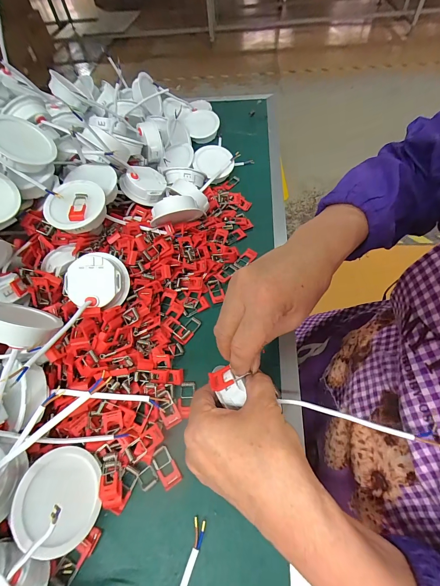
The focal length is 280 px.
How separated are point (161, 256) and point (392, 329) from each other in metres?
0.283

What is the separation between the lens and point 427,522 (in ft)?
0.735

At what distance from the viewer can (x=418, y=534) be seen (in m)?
0.230

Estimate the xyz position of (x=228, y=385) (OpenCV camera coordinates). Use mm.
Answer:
(7, 78, 237)

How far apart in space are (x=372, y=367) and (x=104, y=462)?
0.911 ft

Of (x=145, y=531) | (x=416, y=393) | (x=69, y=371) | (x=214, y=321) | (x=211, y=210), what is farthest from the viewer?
(x=211, y=210)

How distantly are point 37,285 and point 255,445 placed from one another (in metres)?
0.302

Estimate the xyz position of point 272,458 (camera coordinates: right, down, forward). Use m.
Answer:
(0.031, 0.098, 0.168)

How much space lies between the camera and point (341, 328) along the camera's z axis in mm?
415

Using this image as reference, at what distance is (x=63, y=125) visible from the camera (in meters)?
0.438

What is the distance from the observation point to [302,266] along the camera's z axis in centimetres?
21.5

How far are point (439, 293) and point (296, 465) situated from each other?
0.161 m

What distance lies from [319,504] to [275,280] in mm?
134

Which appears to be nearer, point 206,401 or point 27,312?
point 206,401

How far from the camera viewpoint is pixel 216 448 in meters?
0.180

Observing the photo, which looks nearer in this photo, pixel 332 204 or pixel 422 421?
pixel 422 421

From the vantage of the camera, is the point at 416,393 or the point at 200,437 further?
the point at 416,393

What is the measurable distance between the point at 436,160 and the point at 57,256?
16.33 inches

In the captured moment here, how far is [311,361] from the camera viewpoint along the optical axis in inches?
15.98

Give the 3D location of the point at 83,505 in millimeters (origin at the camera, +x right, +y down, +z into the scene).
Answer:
(-115, 180, 239)

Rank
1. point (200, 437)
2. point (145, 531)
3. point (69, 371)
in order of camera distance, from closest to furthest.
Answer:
point (200, 437)
point (145, 531)
point (69, 371)

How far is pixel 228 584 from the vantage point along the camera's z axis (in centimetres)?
22.8

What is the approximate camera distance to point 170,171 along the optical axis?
0.445 m
